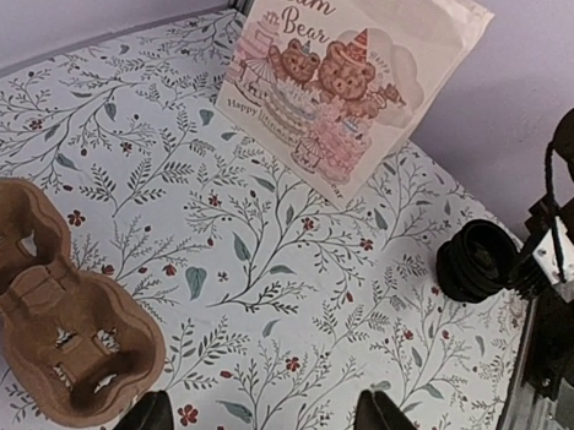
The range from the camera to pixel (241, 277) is 38.7 cm.
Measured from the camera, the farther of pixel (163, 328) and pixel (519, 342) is pixel (519, 342).
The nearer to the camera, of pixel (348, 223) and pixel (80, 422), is pixel (80, 422).
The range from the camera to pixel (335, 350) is 38.1 cm.
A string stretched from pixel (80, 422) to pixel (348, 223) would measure 35.7 cm.
